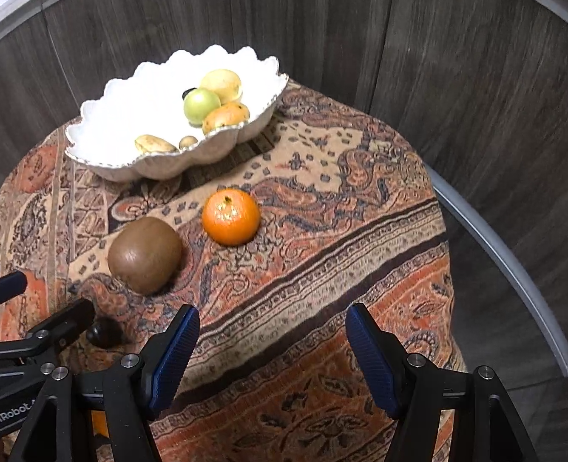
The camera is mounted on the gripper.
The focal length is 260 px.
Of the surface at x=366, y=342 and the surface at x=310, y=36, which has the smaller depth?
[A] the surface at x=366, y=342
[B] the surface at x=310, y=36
A

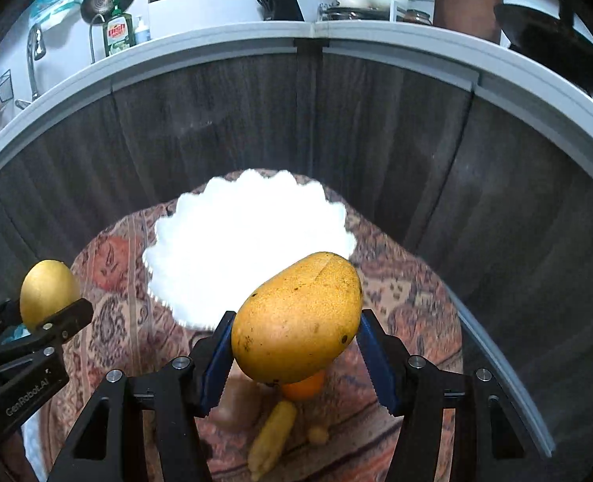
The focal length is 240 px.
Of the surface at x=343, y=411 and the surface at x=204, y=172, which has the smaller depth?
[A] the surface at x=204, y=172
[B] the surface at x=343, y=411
B

